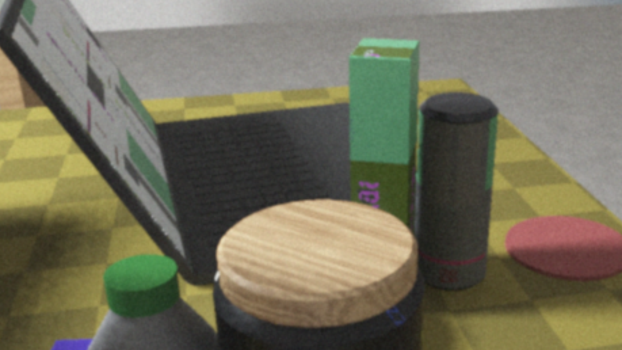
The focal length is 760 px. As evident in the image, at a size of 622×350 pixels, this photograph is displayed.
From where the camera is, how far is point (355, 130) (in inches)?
18.20

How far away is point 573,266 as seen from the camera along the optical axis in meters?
0.552

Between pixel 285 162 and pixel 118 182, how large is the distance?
0.244 metres

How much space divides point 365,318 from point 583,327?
27.1 cm

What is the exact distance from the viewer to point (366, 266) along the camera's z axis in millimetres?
285

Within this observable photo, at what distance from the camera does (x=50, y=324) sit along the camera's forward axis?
0.520 m

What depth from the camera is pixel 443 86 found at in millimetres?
979

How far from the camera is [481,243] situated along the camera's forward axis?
523 mm

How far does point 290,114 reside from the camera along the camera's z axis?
0.858 meters

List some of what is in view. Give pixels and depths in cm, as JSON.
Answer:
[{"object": "can", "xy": [454, 187], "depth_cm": 49.8}, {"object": "laptop", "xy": [174, 159], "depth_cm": 74.9}, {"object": "box", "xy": [384, 125], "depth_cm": 45.6}]

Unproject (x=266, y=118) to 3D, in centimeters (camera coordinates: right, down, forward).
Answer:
(-4.9, -6.2, 84.8)

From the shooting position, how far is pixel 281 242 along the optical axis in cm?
30.5

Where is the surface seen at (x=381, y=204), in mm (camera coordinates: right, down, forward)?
(45, 18, 478)
